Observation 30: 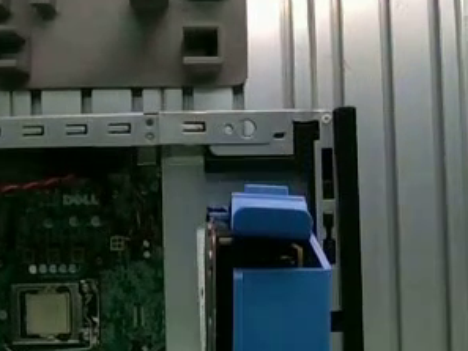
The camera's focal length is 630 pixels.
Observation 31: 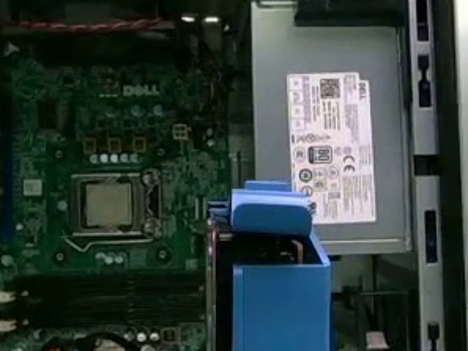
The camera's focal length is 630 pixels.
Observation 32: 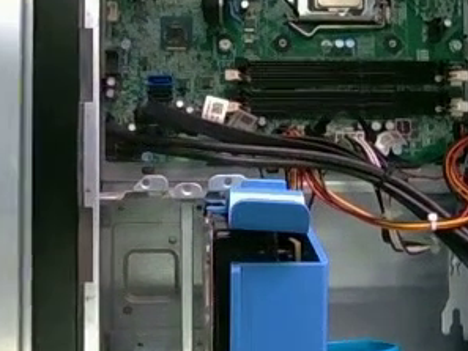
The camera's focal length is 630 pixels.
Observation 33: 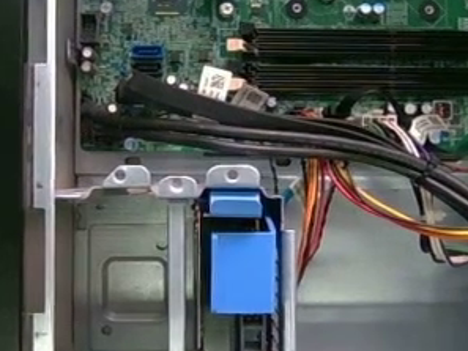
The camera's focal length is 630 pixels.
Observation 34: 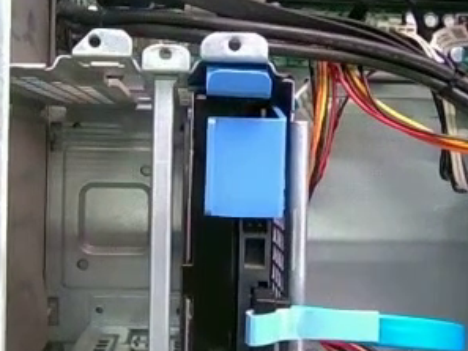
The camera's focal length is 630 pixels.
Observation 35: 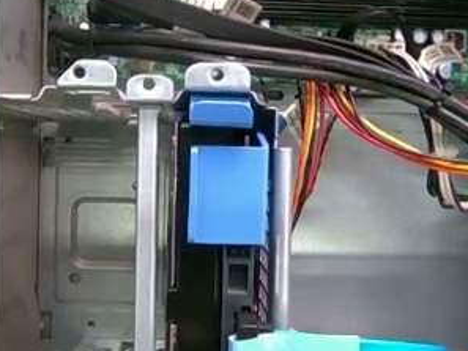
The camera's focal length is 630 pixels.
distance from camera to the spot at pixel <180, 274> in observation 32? roughly 42.4 cm
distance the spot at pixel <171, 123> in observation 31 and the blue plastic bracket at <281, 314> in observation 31 roughly 34.3 cm
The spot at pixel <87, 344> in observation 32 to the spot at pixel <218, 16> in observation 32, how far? roughly 20.6 cm
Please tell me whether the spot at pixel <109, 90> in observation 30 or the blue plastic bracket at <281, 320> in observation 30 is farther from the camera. the spot at pixel <109, 90> in observation 30
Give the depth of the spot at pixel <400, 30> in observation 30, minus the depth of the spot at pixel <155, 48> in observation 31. 12.7 cm
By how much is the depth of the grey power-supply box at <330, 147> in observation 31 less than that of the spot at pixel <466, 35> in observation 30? 18.0 cm
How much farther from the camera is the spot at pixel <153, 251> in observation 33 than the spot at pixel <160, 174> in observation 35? 18.1 cm
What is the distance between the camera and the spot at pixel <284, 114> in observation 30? roughly 31.9 cm
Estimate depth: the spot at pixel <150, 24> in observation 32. roughly 41.4 cm
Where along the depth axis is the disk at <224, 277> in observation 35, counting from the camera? roughly 17.0 cm
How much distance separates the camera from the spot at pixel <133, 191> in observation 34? roughly 31.3 cm
